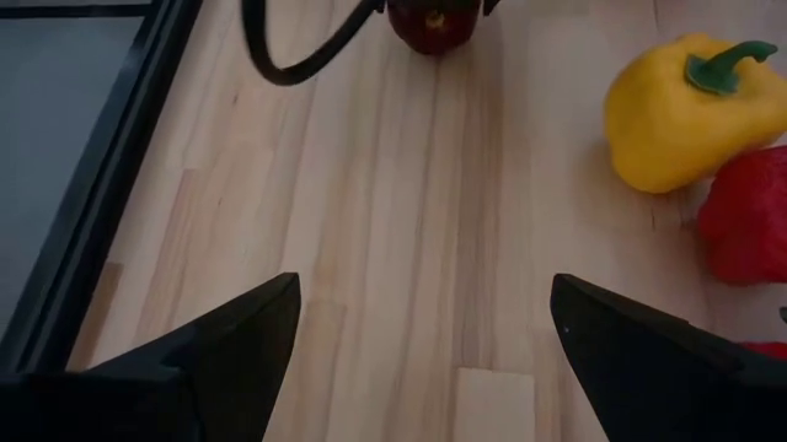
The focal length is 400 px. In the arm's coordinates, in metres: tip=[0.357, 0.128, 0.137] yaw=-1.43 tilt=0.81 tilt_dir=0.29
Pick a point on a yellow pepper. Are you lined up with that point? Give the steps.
Yellow pepper: at (695, 104)
Going straight down, the gripper lands at: (450, 357)
Error right in the image ≈ 0.124 m
Error up in the image ≈ 0.101 m
Image right, in the arm's axes = (cos(yaw), sin(yaw)) = (cos(-1.43), sin(-1.43)) = (0.140, -0.990)
Image up, in the arm's axes = (-sin(yaw), cos(yaw)) = (0.990, 0.140)
Move = error right × image right + error up × image up = 0.124 × (0.140, -0.990) + 0.101 × (0.990, 0.140) = (0.117, -0.109) m
Target = tip + move = (0.357, 0.128) + (0.117, -0.109) = (0.474, 0.019) m
Length of the move = √(0.117² + (-0.109)²) = 0.160 m
Lined up (within 0.02 m)? 0.160 ≥ 0.02, so no
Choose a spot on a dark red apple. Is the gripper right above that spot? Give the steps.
Dark red apple: at (433, 23)
Going straight down, the gripper lands at: (450, 357)
Error right in the image ≈ 0.003 m
Error up in the image ≈ 0.210 m
Image right, in the arm's axes = (cos(yaw), sin(yaw)) = (cos(-1.43), sin(-1.43)) = (0.140, -0.990)
Image up, in the arm's axes = (-sin(yaw), cos(yaw)) = (0.990, 0.140)
Move = error right × image right + error up × image up = 0.003 × (0.140, -0.990) + 0.210 × (0.990, 0.140) = (0.208, 0.026) m
Target = tip + move = (0.357, 0.128) + (0.208, 0.026) = (0.565, 0.154) m
Length of the move = √(0.208² + 0.026²) = 0.210 m
Lined up (within 0.02 m)? 0.210 ≥ 0.02, so no
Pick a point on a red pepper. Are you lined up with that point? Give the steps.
Red pepper: at (742, 219)
Going straight down, the gripper lands at: (450, 357)
Error right in the image ≈ 0.139 m
Error up in the image ≈ 0.050 m
Image right, in the arm's axes = (cos(yaw), sin(yaw)) = (cos(-1.43), sin(-1.43)) = (0.140, -0.990)
Image up, in the arm's axes = (-sin(yaw), cos(yaw)) = (0.990, 0.140)
Move = error right × image right + error up × image up = 0.139 × (0.140, -0.990) + 0.050 × (0.990, 0.140) = (0.069, -0.131) m
Target = tip + move = (0.357, 0.128) + (0.069, -0.131) = (0.426, -0.003) m
Length of the move = √(0.069² + (-0.131)²) = 0.148 m
Lined up (within 0.02 m)? 0.148 ≥ 0.02, so no
